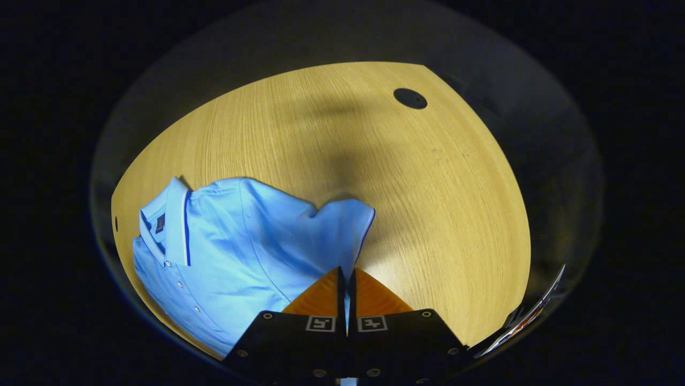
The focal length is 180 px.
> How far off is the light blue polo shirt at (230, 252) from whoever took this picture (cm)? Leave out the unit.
15
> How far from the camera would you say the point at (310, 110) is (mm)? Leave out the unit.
197
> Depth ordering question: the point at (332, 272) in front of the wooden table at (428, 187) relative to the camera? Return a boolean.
true
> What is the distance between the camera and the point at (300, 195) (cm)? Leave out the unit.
17
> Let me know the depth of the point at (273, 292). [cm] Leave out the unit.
14
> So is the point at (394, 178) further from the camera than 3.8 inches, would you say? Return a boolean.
true
